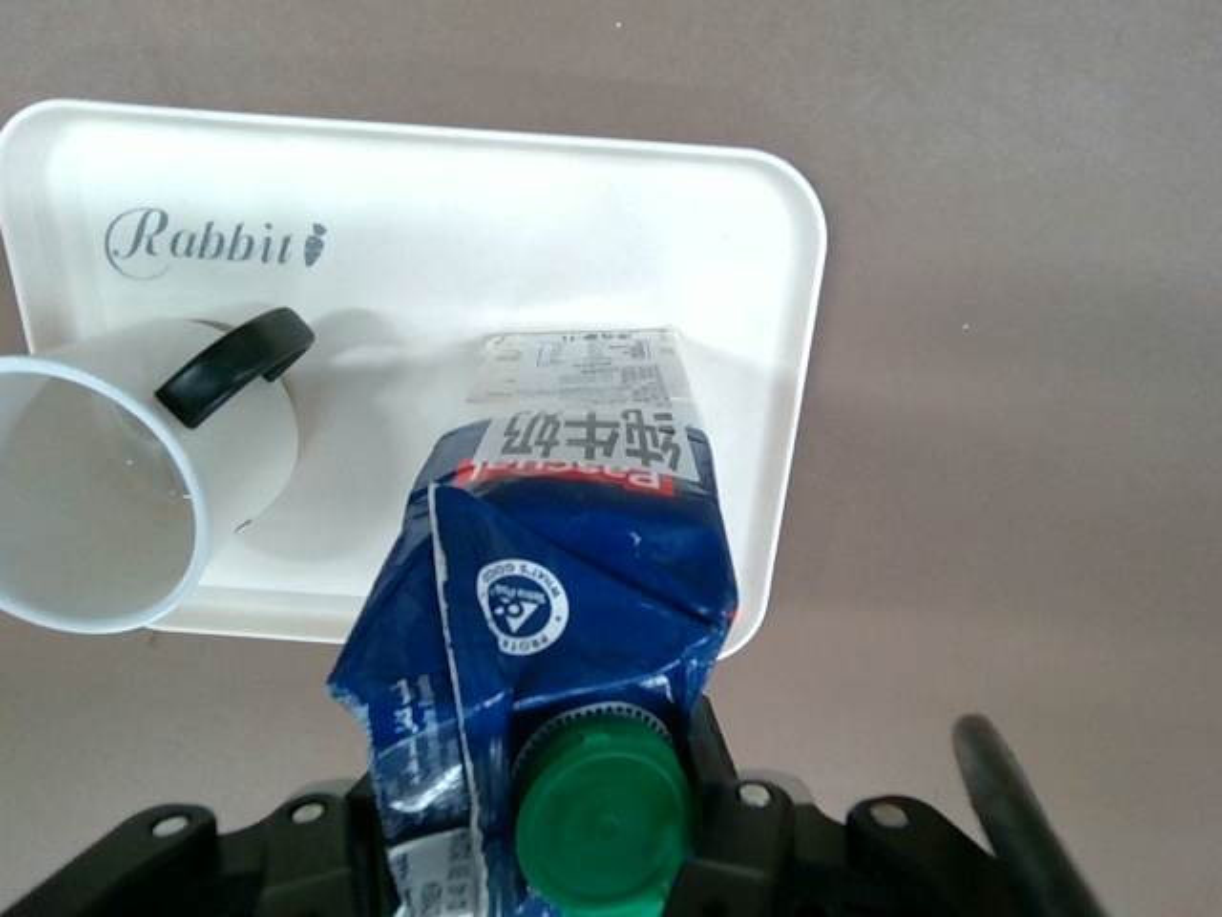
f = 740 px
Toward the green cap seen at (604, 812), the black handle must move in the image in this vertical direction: down.
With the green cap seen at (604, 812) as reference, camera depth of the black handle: farther.
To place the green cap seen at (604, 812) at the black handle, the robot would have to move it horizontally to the left in the image.
